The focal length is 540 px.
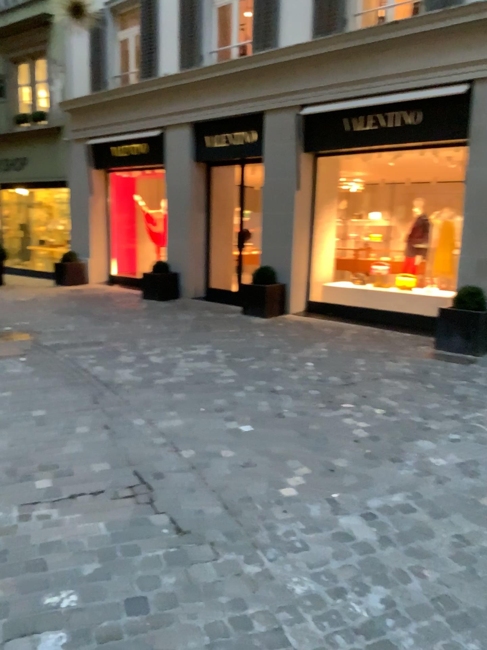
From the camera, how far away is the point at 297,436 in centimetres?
355

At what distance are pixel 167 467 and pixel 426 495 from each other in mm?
1399

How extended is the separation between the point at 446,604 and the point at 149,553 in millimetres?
1160

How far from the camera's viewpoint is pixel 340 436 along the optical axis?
3555mm

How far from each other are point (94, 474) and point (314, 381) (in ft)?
7.93

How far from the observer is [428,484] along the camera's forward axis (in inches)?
114

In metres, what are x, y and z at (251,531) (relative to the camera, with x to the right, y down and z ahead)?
(0.04, 0.95, 2.43)

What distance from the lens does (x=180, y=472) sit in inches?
119

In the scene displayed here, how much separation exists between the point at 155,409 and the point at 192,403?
31 cm

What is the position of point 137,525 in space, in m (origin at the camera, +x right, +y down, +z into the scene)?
(-0.48, 0.94, 2.44)

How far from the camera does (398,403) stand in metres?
4.25

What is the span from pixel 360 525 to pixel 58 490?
58.9 inches

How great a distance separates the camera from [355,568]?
217cm

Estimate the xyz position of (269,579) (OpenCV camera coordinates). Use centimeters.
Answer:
(10, 101, 210)

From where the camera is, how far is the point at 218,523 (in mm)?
2492

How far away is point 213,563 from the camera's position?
219cm

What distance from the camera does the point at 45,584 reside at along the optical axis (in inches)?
79.5
